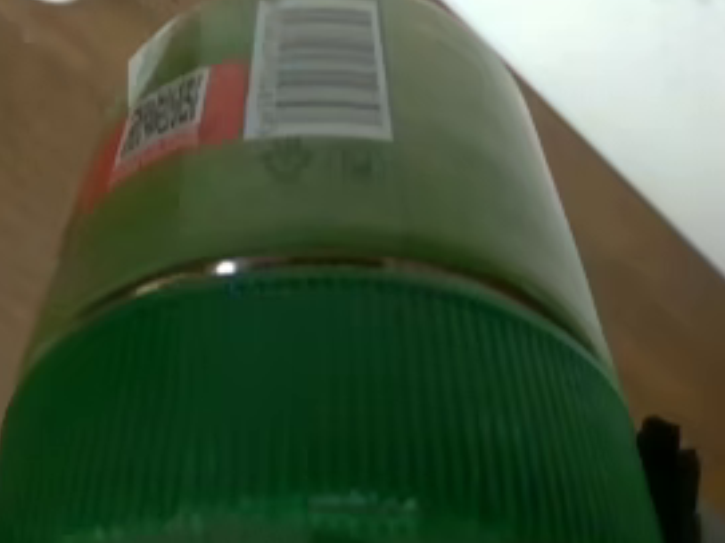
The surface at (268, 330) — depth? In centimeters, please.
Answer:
approximately 7.0cm
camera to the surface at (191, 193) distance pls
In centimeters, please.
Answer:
approximately 8.2cm
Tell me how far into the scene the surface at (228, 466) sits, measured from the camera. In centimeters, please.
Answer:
approximately 6.3cm
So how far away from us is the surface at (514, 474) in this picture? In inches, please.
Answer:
approximately 2.6in
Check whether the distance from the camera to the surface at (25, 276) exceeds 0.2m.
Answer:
yes
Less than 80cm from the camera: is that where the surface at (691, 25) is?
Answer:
yes
